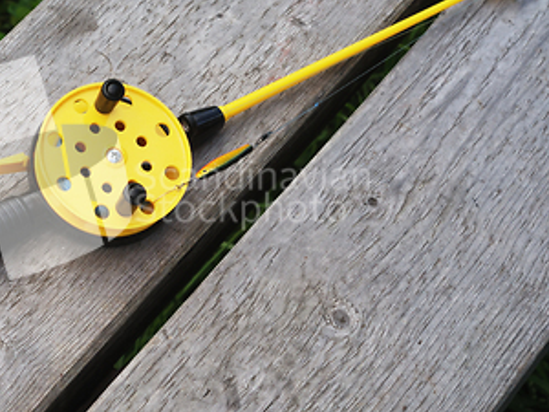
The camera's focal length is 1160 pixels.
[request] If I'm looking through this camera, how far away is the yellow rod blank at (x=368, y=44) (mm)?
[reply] 604 mm
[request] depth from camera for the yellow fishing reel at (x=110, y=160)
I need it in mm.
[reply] 552 mm
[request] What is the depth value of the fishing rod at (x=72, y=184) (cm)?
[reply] 54.8 cm
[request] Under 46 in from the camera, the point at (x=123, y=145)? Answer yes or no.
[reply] Yes
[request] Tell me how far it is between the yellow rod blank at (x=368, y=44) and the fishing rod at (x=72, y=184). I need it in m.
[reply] 0.177 m
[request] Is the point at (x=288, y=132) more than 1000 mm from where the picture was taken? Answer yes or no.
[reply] No
